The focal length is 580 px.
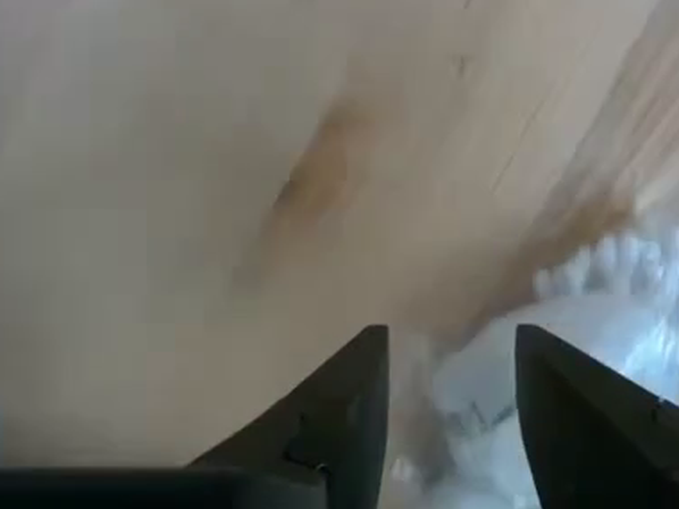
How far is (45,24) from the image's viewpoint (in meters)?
0.092

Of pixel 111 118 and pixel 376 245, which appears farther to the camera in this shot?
pixel 376 245

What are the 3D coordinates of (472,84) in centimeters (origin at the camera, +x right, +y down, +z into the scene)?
(2.6, -3.3, 11.1)

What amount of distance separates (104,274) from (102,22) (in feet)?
0.143

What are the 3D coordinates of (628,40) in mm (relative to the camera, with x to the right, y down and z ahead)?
(61, -45, 115)

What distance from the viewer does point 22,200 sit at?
0.102 meters

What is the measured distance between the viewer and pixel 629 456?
60 mm

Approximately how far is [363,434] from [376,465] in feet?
0.048

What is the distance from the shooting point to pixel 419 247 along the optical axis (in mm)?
124

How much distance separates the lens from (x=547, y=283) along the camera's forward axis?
4.81 inches

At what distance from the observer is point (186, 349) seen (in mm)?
122

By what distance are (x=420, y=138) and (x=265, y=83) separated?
32mm

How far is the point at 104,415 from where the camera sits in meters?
0.124

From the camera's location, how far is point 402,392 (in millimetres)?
138

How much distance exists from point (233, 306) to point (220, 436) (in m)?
0.033

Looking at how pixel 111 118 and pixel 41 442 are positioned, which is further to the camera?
pixel 41 442

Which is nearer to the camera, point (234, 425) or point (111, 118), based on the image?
point (111, 118)

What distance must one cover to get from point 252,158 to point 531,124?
58 mm

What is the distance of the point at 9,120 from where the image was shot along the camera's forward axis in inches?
3.81

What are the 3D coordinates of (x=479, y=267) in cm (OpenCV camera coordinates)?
(3.2, 0.3, 13.1)

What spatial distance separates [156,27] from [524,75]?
0.225 feet
